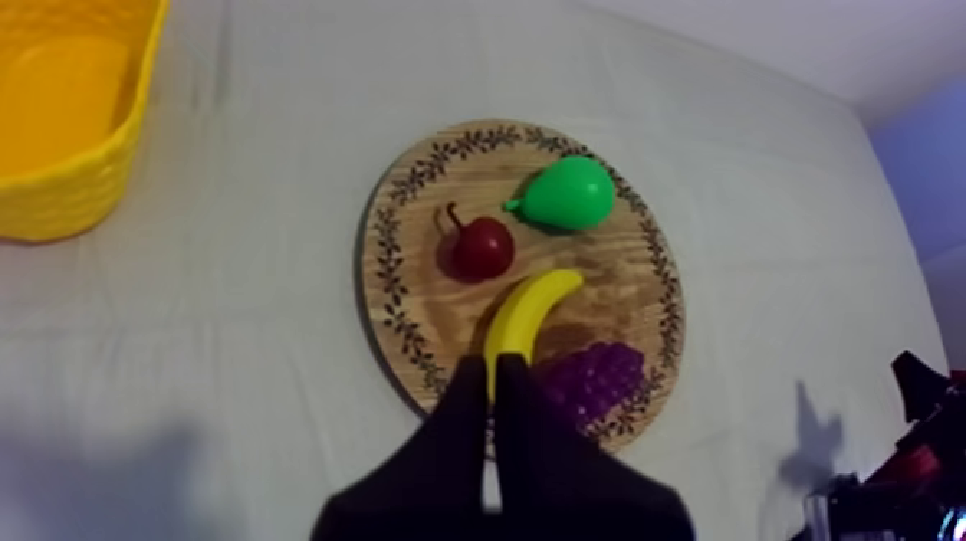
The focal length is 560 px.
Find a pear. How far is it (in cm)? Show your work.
Pixel: (571, 194)
Endpoints: (541, 225), (603, 165)
Span in the image = sqrt((603 - 541)^2 + (225 - 165)^2) = 86 px
True span: about 8.0 cm
Distance from the camera = focal length * true span / span in the image = 560 * 8.0 / 86 = 52.1 cm
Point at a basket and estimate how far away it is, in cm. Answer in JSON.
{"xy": [66, 114], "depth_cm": 35.7}
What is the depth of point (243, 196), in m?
0.419
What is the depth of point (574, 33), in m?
0.671
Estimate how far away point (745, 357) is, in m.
0.575
